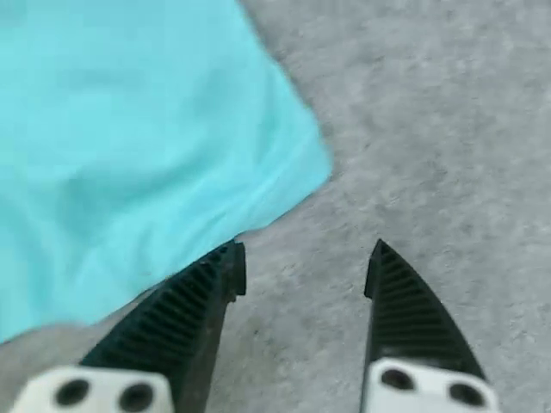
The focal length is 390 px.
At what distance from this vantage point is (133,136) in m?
0.187

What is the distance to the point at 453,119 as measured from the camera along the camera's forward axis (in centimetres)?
22.6

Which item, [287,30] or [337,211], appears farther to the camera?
[337,211]

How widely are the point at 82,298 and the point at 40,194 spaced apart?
62mm

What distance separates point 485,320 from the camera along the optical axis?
0.970ft

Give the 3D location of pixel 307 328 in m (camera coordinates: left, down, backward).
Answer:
(-0.024, 0.083, -0.256)

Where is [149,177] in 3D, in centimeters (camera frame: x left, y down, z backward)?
(6.1, -1.2, -19.7)

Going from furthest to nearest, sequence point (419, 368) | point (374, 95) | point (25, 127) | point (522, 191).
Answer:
point (522, 191), point (374, 95), point (25, 127), point (419, 368)

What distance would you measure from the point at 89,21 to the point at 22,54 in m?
0.032

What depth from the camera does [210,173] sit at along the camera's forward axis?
0.669 ft

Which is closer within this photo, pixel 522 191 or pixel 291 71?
pixel 291 71

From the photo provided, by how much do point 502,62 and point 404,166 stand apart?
7.8cm

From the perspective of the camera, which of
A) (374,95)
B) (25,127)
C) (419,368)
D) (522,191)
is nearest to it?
(419,368)

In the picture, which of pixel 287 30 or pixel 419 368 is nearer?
pixel 419 368

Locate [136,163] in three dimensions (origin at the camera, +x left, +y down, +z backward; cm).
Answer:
(6.6, -1.9, -19.2)

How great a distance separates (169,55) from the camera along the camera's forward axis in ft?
0.584

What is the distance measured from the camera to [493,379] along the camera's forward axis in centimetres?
32.1

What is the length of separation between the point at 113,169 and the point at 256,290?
0.108 metres

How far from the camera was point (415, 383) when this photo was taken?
0.074m

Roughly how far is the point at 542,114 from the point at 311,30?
0.516 feet

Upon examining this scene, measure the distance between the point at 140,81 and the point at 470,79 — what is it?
17.6 centimetres

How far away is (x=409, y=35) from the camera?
0.665 ft

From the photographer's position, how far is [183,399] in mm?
78
